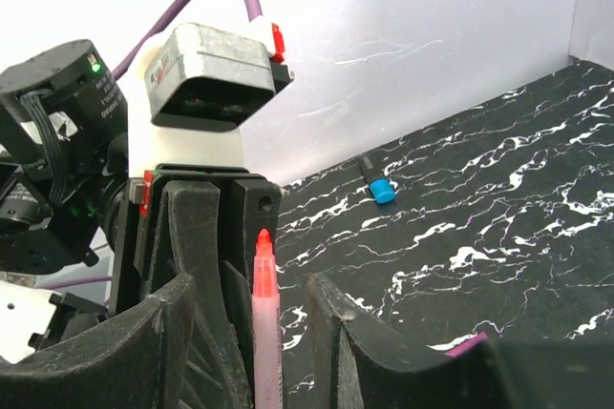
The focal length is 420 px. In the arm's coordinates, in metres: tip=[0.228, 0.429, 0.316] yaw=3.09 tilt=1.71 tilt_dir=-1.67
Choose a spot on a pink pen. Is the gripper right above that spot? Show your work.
Pink pen: pixel (264, 285)
Going straight down, the gripper lands at: (263, 308)
Gap right in the image: about 0.003 m
Gap up in the image: about 0.005 m
Image right, in the arm's axes = (cos(yaw), sin(yaw)) = (cos(3.09), sin(3.09)) = (-0.999, 0.052)
Image up, in the arm's axes = (-sin(yaw), cos(yaw)) = (-0.052, -0.999)
Move = gap right * image right + gap up * image up = 0.003 * (-0.999, 0.052) + 0.005 * (-0.052, -0.999) = (-0.003, -0.005) m
Target = tip + move = (0.228, 0.429) + (-0.003, -0.005) = (0.225, 0.424) m
Length of the move = sqrt((-0.003)^2 + (-0.005)^2) = 0.006 m
Lined up (within 0.02 m)? 0.006 < 0.02, so yes
